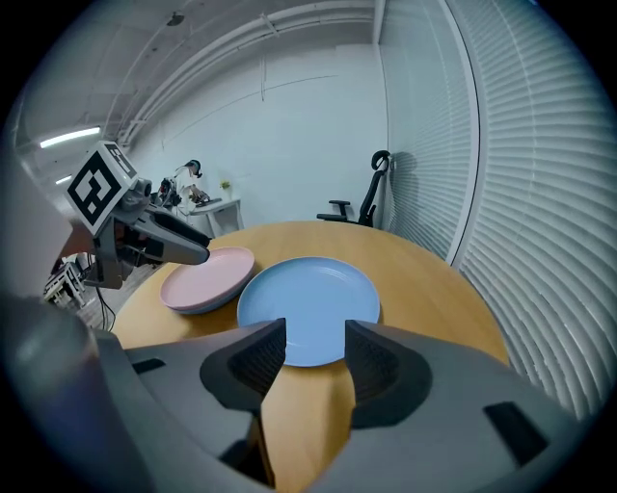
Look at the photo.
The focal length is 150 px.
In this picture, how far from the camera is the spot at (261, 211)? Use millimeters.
Approx. 2045 millimeters
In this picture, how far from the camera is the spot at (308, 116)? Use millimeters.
Approx. 1345 millimeters
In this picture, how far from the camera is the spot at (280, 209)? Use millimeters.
Approx. 1969 millimeters
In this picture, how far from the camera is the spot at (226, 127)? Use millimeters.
Approx. 1565 millimeters
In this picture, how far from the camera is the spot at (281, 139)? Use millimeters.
Approx. 1535 millimeters
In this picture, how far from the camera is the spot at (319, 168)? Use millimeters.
Approx. 1609 millimeters
